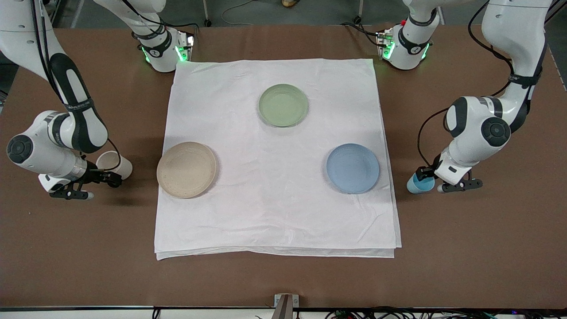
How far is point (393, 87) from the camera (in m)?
1.25
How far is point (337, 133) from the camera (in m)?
1.17
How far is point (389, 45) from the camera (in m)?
1.26
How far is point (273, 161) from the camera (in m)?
1.13
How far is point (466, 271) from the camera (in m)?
0.99
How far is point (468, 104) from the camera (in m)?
0.74
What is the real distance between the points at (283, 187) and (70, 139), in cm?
66.9
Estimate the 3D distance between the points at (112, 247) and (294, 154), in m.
0.74
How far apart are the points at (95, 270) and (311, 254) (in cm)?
74.8
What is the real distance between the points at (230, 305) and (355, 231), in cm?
49.1
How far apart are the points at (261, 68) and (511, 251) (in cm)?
116.8
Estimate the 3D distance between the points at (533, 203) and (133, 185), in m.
1.48
